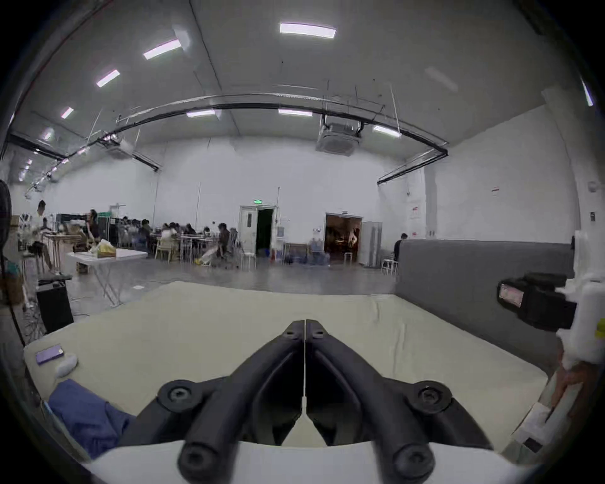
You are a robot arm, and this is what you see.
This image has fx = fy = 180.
Q1. Compare the spot at (400, 284) with the spot at (380, 188): which one is closer to the camera? Tell me briefly.
A1. The spot at (400, 284) is nearer the lens.

Q2. How far is the spot at (261, 149) from me, looking through this camera? Tell me briefly.
A2. Around 22.6 ft.

Q3. Which of the spot at (450, 289) and the spot at (417, 176) is the camera farther from? Tell me briefly.
A3. Probably the spot at (417, 176).

Q4. From the camera, how far is the spot at (314, 133)? Tell me briefly.
A4. Roughly 21.1 ft.

Q5. Work out how far the spot at (333, 303) is from the camera's viewpoint. Tell me briefly.
A5. The camera is 4.0 ft from the spot at (333, 303).

Q6. I'd like to know the distance between the spot at (450, 289) and the spot at (400, 284). Tell me briefly.
A6. Roughly 1.8 ft in a straight line.

